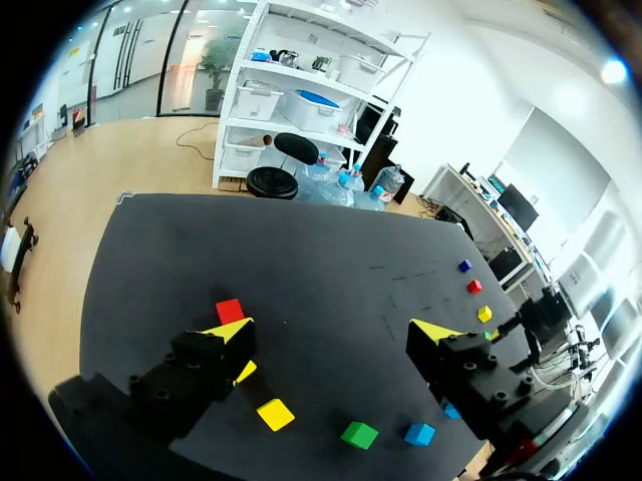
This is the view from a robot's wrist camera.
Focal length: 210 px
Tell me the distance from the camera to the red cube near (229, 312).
about 0.23 m

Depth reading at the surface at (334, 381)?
about 0.24 m

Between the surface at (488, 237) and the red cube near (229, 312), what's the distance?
about 3.37 m

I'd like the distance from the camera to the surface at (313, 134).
about 1.32 m

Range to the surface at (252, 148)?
about 1.26 m

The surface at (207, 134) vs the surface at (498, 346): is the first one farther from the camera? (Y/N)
Y

